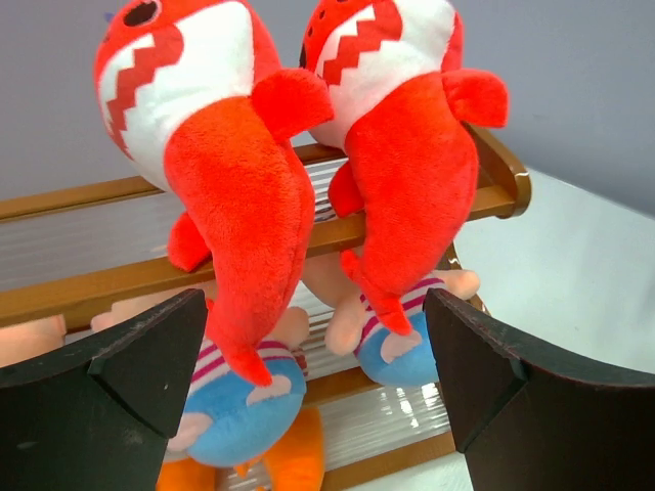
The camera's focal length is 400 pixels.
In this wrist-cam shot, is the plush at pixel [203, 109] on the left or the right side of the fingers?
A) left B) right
A
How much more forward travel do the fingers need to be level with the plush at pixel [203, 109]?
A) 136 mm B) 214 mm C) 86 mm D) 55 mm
C
